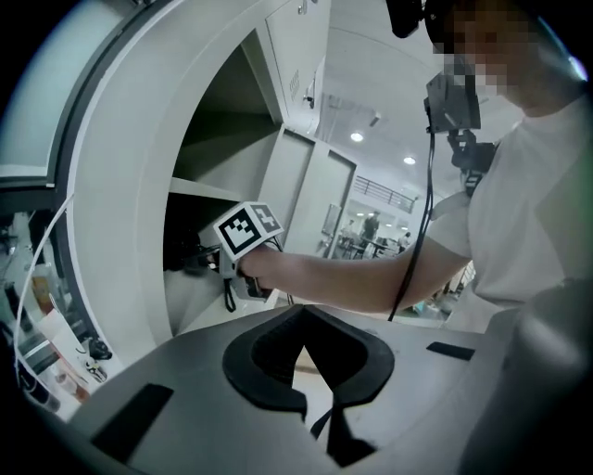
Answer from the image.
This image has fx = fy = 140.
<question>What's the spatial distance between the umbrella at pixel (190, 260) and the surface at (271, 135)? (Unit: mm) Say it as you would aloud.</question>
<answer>three hundred forty-six millimetres</answer>
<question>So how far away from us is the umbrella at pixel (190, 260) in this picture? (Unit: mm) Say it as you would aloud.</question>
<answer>two hundred twenty-five millimetres</answer>
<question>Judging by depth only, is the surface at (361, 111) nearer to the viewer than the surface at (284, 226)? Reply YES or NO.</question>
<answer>NO</answer>
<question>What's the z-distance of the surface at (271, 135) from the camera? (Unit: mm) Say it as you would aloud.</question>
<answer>three hundred fourteen millimetres</answer>
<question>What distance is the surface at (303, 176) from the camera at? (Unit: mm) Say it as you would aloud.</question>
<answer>three hundred fifty-six millimetres</answer>
